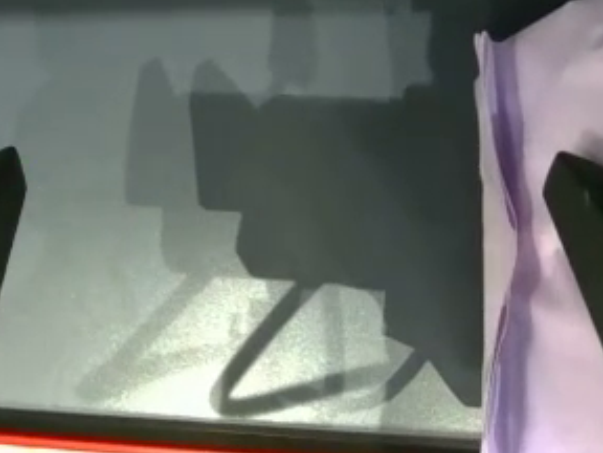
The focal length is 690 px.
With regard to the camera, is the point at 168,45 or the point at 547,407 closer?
the point at 547,407

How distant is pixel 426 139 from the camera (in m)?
0.209

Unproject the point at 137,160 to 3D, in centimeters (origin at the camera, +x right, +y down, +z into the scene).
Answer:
(-5.2, -2.1, 21.2)

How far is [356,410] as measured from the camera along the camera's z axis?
212mm

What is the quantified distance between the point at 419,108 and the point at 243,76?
0.178 feet

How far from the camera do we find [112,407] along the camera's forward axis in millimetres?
214

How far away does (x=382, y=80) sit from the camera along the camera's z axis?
0.686ft

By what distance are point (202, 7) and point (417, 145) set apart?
79mm

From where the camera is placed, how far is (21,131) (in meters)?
0.214

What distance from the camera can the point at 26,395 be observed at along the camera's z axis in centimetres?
21.5

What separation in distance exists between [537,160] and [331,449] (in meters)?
0.112

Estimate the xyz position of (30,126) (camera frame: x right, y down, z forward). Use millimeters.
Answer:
(-88, -32, 214)

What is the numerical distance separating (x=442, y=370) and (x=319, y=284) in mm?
44

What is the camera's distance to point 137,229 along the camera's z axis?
0.696ft

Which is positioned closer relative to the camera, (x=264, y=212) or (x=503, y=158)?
(x=503, y=158)

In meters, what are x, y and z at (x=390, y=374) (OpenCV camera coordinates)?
(0.026, 0.045, 0.210)

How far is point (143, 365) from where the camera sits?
0.212 meters

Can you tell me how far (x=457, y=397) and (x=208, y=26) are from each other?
5.35 inches

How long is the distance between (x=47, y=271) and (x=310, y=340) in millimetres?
87

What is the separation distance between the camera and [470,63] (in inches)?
8.16

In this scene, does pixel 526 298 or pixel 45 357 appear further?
pixel 45 357
